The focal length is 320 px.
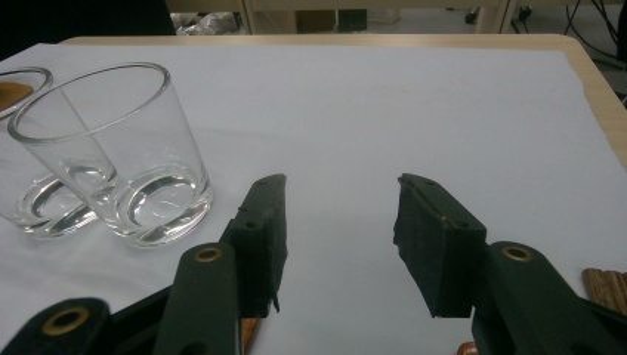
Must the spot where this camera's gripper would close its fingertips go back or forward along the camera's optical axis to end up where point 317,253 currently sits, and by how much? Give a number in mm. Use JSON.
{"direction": "forward", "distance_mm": 65}

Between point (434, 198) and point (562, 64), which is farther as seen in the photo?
point (562, 64)

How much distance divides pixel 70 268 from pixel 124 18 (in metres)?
1.453

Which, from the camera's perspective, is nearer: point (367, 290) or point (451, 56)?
point (367, 290)

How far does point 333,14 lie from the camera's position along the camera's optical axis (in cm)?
215.8

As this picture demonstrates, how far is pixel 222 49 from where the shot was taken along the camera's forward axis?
400 millimetres

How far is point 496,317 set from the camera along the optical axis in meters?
0.065

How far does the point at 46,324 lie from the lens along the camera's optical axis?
0.163 ft

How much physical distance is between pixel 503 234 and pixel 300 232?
4.38 inches

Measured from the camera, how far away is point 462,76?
29.3cm

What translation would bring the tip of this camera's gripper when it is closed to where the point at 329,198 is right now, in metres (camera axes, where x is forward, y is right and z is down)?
(0.092, 0.001, 0.007)

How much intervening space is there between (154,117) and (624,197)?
256 mm

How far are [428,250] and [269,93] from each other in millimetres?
257

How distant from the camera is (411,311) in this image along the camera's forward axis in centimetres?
14.9

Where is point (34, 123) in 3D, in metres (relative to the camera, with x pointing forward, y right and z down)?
(0.159, -0.139, -0.027)

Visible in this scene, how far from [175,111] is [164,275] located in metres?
0.090

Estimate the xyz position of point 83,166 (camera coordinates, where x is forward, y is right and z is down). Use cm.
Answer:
(14.1, -10.1, -0.5)

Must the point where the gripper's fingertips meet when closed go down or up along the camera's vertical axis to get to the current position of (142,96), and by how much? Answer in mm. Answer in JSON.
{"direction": "up", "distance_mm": 54}

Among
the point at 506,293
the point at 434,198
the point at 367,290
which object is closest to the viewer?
the point at 506,293

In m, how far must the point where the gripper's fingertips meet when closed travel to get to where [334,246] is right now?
0.074

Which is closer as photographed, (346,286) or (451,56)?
(346,286)

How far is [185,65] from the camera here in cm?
37.9

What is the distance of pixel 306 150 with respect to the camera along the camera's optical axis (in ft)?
0.793

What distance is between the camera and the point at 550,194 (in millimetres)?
189

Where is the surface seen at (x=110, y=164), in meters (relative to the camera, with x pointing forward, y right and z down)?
(0.145, -0.092, -0.006)

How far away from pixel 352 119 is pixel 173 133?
14.7 cm

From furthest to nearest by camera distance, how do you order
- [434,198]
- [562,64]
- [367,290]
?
[562,64], [367,290], [434,198]
